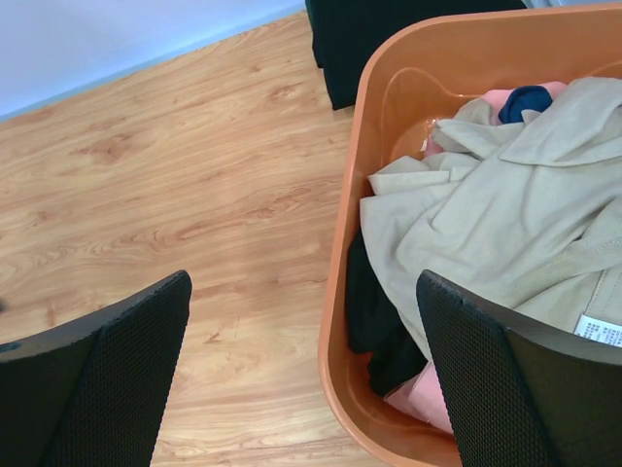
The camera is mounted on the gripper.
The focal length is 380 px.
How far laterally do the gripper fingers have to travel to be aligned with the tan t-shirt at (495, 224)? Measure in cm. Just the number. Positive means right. 14.6
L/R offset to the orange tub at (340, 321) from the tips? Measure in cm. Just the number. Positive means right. 2.8
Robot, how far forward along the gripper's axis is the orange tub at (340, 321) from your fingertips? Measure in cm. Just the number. 6.2
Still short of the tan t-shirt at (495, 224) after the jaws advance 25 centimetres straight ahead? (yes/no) no
